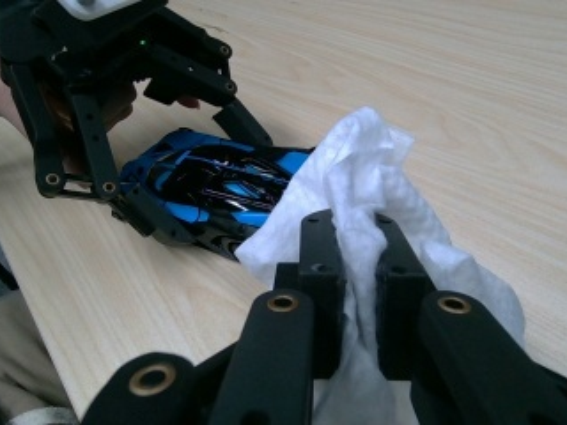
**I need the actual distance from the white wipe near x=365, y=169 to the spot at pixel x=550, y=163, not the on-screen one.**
152 millimeters

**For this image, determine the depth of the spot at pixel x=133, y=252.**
225 millimeters

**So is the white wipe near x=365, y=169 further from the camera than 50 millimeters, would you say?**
Yes

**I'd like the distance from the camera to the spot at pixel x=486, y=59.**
271 millimeters

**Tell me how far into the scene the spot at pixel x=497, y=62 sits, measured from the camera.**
265 millimeters

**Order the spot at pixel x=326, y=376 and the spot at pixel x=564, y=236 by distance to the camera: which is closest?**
The spot at pixel x=326, y=376

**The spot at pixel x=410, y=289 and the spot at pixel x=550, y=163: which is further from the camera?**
The spot at pixel x=550, y=163

